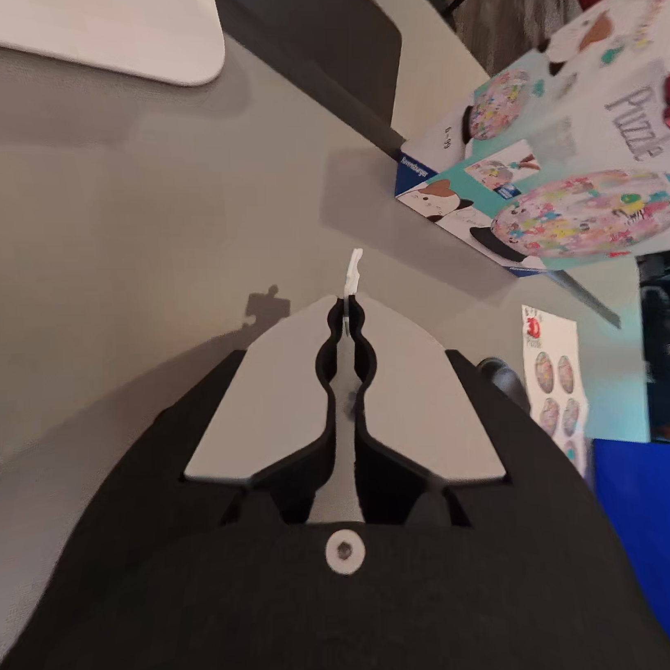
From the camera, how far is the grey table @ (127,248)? It's about 5.6 in away.
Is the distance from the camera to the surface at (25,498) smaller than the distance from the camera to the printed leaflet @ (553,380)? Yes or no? yes
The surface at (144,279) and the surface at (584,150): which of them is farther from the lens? The surface at (584,150) is the farther one.
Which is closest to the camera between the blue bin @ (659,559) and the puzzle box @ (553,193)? That would be the puzzle box.
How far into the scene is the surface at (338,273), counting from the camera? Somewhere near 8.0 in.
